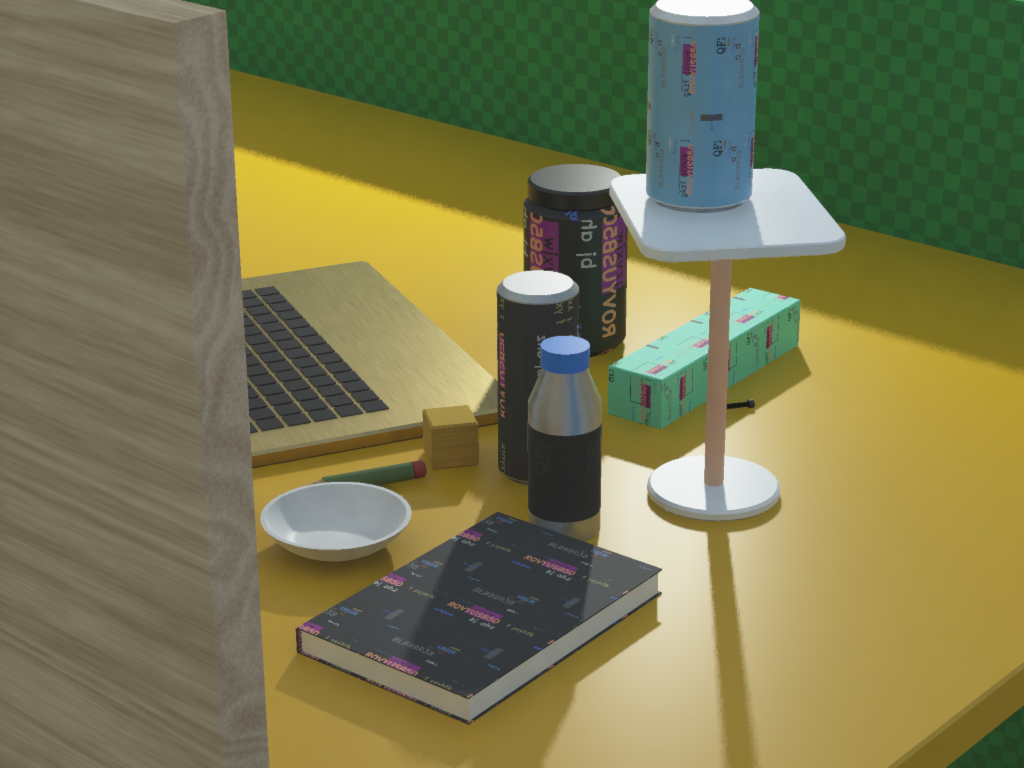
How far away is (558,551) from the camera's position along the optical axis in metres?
1.31

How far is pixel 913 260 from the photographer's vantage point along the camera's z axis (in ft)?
5.99

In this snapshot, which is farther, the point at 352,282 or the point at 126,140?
the point at 352,282

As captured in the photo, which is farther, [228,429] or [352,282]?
[352,282]

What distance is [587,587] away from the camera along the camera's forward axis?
49.95 inches

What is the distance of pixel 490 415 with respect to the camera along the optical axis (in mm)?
1516

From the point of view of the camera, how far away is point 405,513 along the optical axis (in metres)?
1.35

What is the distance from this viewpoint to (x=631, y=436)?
1502 millimetres

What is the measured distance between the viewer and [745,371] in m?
1.59

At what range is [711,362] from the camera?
4.525ft

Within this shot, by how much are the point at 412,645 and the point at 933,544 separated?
35.1 centimetres

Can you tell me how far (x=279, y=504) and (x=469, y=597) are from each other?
17.0 centimetres

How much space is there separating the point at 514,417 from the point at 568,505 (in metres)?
0.09

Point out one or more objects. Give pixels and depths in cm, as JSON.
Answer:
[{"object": "box", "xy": [682, 359], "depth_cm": 153.1}, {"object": "jar", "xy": [581, 245], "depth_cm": 159.1}]

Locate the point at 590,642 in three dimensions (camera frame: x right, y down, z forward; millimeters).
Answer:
(45, 147, 1244)

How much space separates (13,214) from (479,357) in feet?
3.09

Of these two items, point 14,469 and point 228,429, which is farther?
point 14,469

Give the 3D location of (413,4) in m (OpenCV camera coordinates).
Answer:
(-0.099, -0.380, 2.181)
